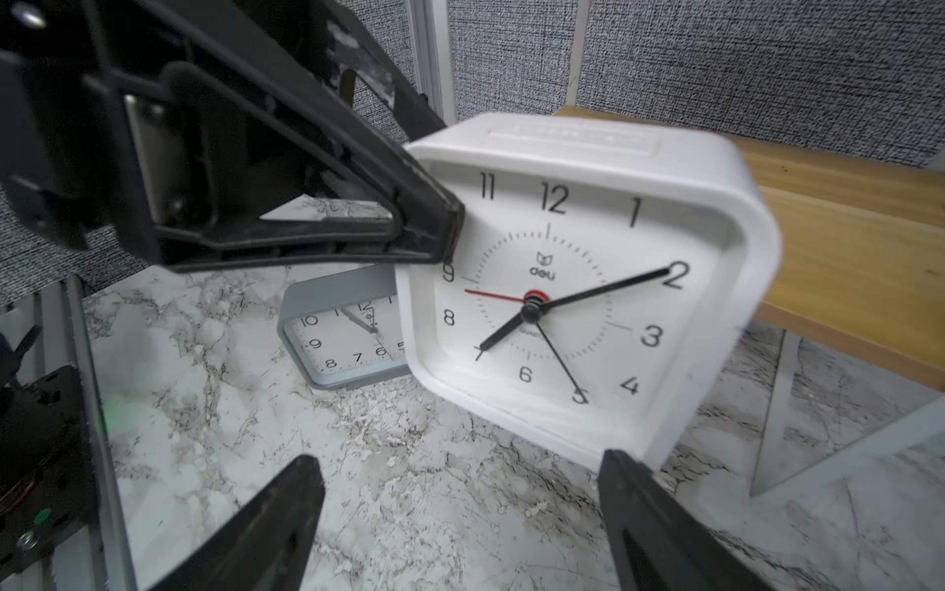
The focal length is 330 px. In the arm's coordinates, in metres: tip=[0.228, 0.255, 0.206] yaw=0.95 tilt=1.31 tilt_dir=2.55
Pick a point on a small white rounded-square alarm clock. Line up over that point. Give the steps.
Small white rounded-square alarm clock: at (577, 286)
Where the gripper would land: below the picture
Gap right in the picture ~ 0.036 m
Gap up in the picture ~ 0.033 m
Picture right, in the arm's axes = (cos(yaw), sin(yaw)) = (cos(0.95), sin(0.95)) = (0.582, 0.813)
Picture up, in the arm's axes = (-sin(yaw), cos(yaw)) = (-0.813, 0.582)
Move = gap right * picture right + gap up * picture up = 0.036 * (0.582, 0.813) + 0.033 * (-0.813, 0.582) = (-0.006, 0.048) m
New position = tip + move = (0.228, 0.255) + (-0.006, 0.048) = (0.222, 0.303) m
Length of the move = sqrt((-0.006)**2 + 0.048**2) = 0.048 m
Lined up to begin with (within 0.02 m)? 0.048 >= 0.02, so no
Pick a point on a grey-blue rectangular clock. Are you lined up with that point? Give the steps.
Grey-blue rectangular clock: at (338, 338)
Where the gripper would land: below the picture
Gap right in the picture ~ -0.131 m
Gap up in the picture ~ 0.168 m
Picture right, in the arm's axes = (cos(yaw), sin(yaw)) = (cos(0.95), sin(0.95)) = (0.582, 0.813)
Picture up, in the arm's axes = (-sin(yaw), cos(yaw)) = (-0.813, 0.582)
Move = gap right * picture right + gap up * picture up = -0.131 * (0.582, 0.813) + 0.168 * (-0.813, 0.582) = (-0.213, -0.009) m
New position = tip + move = (0.228, 0.255) + (-0.213, -0.009) = (0.015, 0.246) m
Length of the move = sqrt((-0.213)**2 + (-0.009)**2) = 0.213 m
Lined up (within 0.02 m)? 0.213 >= 0.02, so no
